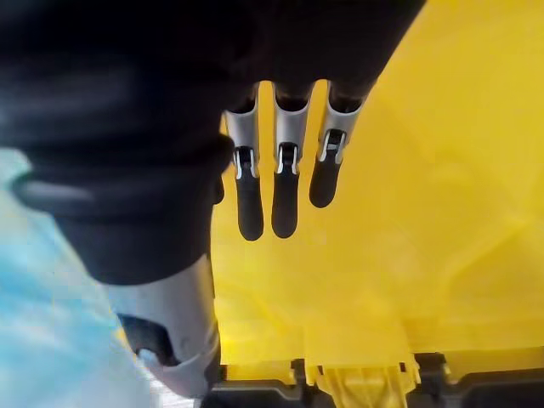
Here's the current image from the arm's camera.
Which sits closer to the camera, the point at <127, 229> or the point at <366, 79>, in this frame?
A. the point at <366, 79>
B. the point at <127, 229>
B
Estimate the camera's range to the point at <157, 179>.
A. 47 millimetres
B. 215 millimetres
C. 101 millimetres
A
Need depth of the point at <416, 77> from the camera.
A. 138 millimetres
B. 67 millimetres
A
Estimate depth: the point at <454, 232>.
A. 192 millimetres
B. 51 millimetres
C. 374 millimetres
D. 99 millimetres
A
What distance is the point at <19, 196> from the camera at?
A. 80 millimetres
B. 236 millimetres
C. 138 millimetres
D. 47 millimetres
D
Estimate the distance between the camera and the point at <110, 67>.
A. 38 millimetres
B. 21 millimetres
A
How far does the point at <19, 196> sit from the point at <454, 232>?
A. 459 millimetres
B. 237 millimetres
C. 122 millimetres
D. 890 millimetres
B
